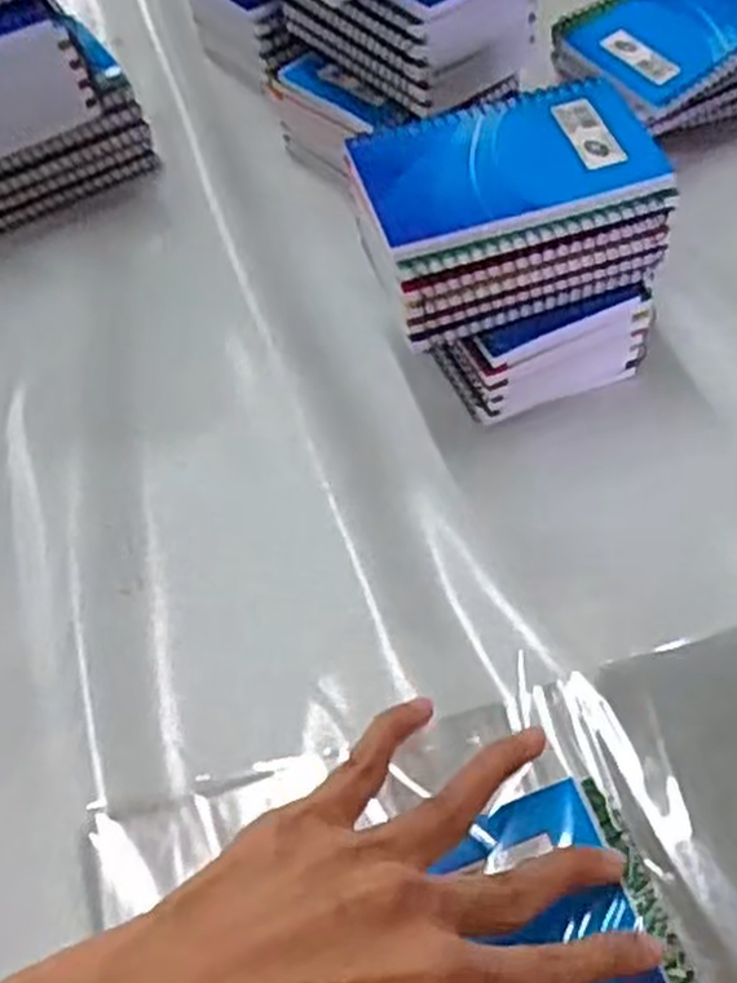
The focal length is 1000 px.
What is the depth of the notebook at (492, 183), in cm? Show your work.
Edges: (367, 206), (648, 129)
True span: about 13.2 cm
Span in the image = sqrt((648 - 367)^2 + (206 - 129)^2) = 291 px
Depth = focal length * true span / span in the image = 1000 * 13.2 / 291 = 45.4 cm
